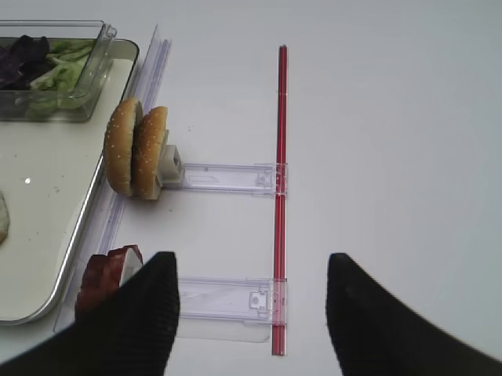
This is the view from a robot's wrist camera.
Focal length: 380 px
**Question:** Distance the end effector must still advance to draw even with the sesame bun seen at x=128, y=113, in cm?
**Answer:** 23

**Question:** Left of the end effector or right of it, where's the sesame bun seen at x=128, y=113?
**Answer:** left

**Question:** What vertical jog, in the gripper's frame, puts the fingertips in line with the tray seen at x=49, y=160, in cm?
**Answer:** 6 down

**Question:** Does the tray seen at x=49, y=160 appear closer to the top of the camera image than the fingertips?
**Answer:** yes

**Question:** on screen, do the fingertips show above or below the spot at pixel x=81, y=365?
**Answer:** above

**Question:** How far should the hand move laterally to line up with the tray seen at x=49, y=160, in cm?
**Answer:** 22 left

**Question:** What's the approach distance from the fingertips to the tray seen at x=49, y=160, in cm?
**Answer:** 30

